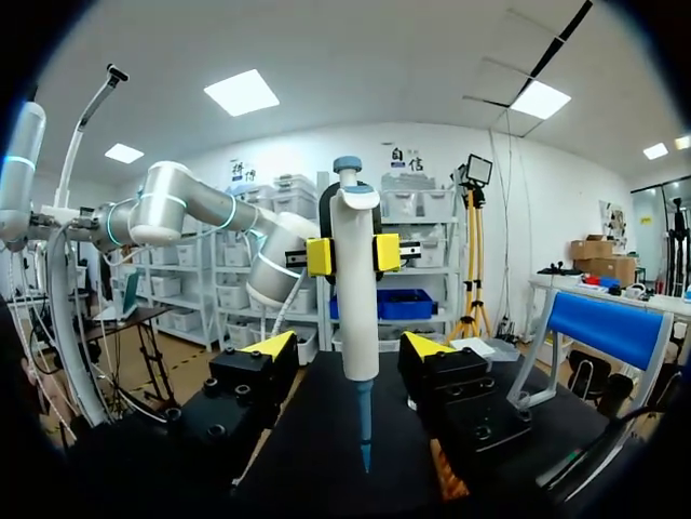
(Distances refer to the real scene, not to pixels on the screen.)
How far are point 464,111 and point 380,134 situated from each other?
1.042m

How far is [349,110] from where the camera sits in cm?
215.9

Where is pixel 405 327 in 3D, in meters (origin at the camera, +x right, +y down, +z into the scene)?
(0.547, 0.733, 2.134)

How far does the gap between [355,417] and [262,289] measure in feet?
1.082

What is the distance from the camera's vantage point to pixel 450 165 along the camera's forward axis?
2294 millimetres

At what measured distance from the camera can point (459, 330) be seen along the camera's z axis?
5.439 feet

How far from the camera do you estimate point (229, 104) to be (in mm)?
1709

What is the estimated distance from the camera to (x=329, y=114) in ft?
7.233

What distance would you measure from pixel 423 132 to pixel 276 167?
5.897ft

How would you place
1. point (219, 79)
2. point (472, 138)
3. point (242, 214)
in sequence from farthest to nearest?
1. point (472, 138)
2. point (219, 79)
3. point (242, 214)

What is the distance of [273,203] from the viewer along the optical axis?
2.000 m

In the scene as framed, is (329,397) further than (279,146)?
No

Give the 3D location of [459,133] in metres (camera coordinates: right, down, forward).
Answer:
(1.332, -1.456, 2.278)

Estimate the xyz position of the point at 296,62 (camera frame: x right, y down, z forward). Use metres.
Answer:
(-0.442, -1.565, 1.345)

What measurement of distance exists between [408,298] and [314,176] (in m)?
1.647

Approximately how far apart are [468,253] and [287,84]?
87.52 inches

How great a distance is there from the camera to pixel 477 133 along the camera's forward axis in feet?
7.385

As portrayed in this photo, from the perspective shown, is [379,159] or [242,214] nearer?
[242,214]

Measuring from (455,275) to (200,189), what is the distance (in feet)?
7.439

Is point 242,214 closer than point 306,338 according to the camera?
Yes

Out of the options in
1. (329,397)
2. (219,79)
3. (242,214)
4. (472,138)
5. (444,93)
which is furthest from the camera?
(472,138)

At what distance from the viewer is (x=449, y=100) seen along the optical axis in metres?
1.805

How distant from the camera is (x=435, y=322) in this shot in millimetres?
2195
